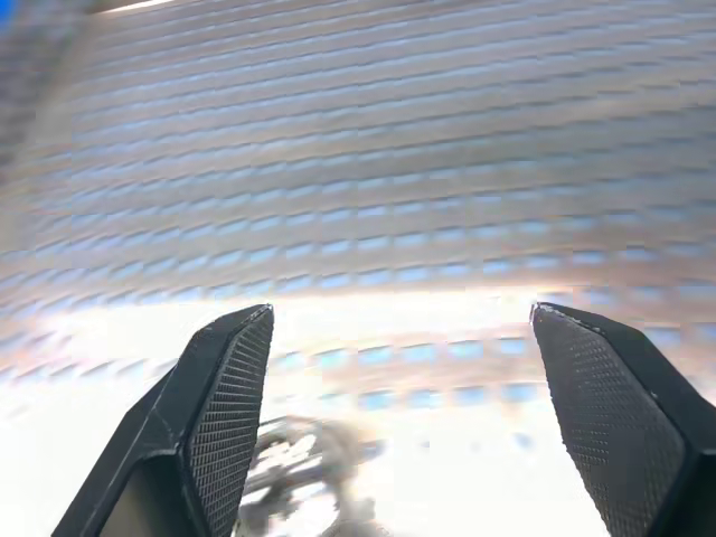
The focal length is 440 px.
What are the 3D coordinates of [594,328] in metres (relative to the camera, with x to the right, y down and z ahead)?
(0.043, 0.011, 0.078)

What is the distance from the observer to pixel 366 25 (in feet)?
0.88

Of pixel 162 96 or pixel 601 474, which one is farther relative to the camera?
pixel 162 96

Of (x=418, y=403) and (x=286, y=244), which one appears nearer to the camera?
(x=418, y=403)

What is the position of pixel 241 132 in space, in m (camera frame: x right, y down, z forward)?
(-0.060, -0.073, 0.241)

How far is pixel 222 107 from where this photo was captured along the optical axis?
254 mm

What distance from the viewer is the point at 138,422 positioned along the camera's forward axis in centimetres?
6.2

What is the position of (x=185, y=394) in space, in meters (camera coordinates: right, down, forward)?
(-0.025, 0.019, 0.066)

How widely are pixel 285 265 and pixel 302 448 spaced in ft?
0.25

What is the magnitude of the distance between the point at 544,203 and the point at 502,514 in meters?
0.12

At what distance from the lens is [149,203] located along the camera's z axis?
22.8 cm

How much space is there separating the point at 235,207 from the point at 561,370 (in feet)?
0.55

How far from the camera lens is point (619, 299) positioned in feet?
0.53

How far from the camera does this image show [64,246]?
22.4cm

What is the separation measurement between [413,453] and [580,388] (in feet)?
0.25

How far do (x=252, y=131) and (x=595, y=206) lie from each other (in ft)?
0.56

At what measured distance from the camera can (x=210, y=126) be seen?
9.77 inches

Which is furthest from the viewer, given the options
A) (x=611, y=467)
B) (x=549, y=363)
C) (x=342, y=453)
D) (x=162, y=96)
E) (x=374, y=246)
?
(x=162, y=96)

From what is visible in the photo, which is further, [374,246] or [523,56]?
[523,56]

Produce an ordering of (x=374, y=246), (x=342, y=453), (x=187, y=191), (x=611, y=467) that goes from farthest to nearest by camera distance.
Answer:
(x=187, y=191) > (x=374, y=246) > (x=342, y=453) > (x=611, y=467)

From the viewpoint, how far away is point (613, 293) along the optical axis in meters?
0.16

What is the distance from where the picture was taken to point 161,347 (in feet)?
0.60

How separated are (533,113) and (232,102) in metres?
0.16
